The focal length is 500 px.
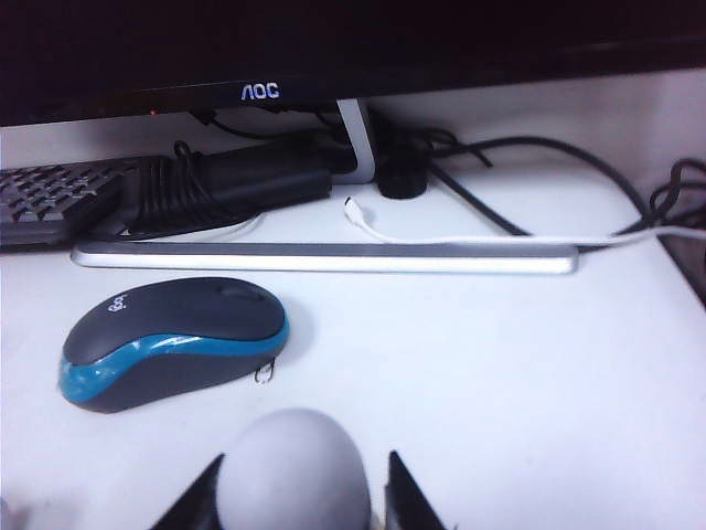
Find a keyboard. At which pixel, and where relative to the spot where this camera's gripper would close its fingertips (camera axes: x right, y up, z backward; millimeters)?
[50, 204], offset (-209, 78, -259)

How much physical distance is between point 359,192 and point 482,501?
26.3 centimetres

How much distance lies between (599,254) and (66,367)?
0.26 meters

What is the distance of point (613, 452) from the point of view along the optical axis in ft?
0.56

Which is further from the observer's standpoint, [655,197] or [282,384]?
[655,197]

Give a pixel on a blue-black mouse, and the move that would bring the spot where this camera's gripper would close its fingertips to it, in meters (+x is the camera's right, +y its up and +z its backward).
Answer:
[178,337], offset (-0.064, 0.007, -0.106)

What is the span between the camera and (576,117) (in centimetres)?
37.3

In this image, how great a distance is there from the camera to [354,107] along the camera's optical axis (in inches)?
12.66

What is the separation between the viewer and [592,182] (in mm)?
350

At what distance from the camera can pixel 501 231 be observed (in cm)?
30.4

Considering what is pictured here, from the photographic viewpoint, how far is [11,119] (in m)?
0.34

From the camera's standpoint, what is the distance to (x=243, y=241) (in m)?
0.33

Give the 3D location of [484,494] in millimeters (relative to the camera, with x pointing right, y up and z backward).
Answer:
(40, -74, -161)

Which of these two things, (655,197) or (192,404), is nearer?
(192,404)

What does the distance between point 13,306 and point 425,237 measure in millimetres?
248

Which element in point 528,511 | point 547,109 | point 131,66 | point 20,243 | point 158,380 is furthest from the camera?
point 547,109

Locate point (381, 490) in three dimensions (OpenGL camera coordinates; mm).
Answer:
(7, -75, -166)

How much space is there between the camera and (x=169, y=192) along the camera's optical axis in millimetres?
357

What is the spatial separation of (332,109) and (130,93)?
142 millimetres
